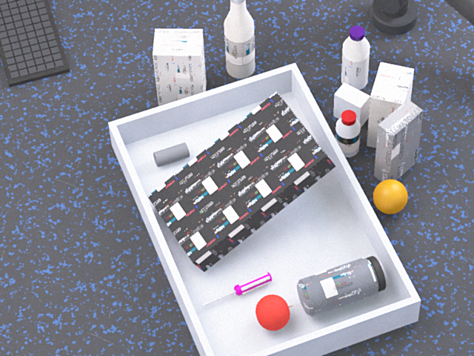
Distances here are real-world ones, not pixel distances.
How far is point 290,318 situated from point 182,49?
577 millimetres

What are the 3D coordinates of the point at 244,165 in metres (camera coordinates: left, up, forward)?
(-0.013, 0.025, 2.861)

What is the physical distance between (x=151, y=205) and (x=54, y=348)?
0.355 metres

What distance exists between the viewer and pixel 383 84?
292.5cm

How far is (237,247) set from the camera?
290.5cm

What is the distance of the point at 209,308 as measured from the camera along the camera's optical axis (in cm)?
282.8

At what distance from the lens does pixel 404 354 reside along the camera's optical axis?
2765 mm

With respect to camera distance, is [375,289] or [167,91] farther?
[167,91]

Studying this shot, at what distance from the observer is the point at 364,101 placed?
3011mm

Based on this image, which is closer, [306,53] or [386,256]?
[386,256]

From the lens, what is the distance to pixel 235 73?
3.135 meters

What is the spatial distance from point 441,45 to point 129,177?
73.5 cm

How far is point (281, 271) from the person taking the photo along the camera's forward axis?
9.420ft

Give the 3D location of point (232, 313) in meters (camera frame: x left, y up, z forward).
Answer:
(0.008, -0.252, 2.821)

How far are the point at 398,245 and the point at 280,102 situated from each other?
354 millimetres

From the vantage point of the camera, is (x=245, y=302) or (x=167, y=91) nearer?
(x=245, y=302)

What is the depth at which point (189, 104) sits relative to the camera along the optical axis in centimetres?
302.7
